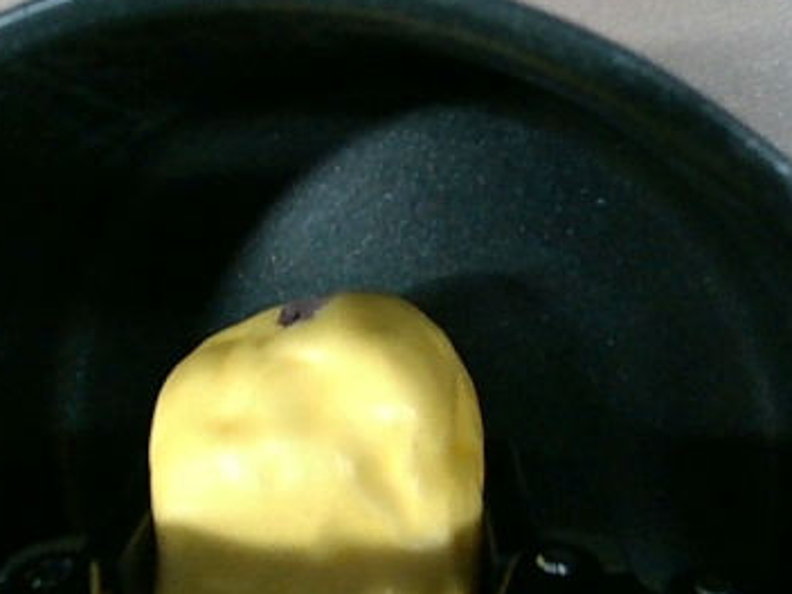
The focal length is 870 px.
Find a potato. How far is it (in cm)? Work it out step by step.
Pixel: (316, 493)
Opposite edges: (151, 499), (482, 499)
Size in pixels = 482 − 151 = 331 px
Actual size ≈ 4.8 cm
Distance from the camera = focal length × actual size ÷ size in pixels = 870 × 4.8 ÷ 331 = 12.6 cm
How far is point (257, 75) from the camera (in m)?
0.150
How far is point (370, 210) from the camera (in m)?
0.170
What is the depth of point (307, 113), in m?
0.167
